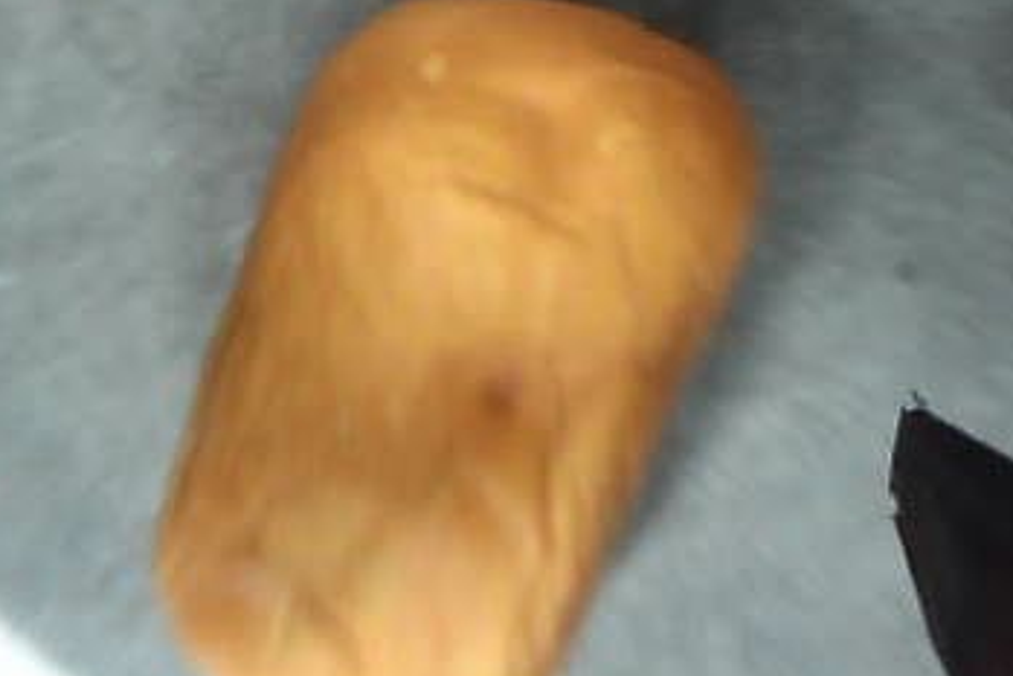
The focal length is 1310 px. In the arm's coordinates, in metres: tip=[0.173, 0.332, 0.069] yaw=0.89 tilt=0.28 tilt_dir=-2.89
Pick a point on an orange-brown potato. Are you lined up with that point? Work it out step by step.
Orange-brown potato: pixel (457, 369)
Where the gripper would land: (416, 461)
Gap right in the image ≈ 0.005 m
Gap up in the image ≈ 0.012 m
Image right, in the arm's axes = (cos(yaw), sin(yaw)) = (cos(0.89), sin(0.89)) = (0.629, 0.777)
Image up, in the arm's axes = (-sin(yaw), cos(yaw)) = (-0.777, 0.629)
Move = gap right × image right + gap up × image up = 0.005 × (0.629, 0.777) + 0.012 × (-0.777, 0.629) = (-0.006, 0.011) m
Target = tip + move = (0.173, 0.332) + (-0.006, 0.011) = (0.167, 0.343) m
Distance to move = √((-0.006)² + 0.011²) = 0.013 m
Lined up (within 0.02 m)? 0.013 < 0.02, so yes
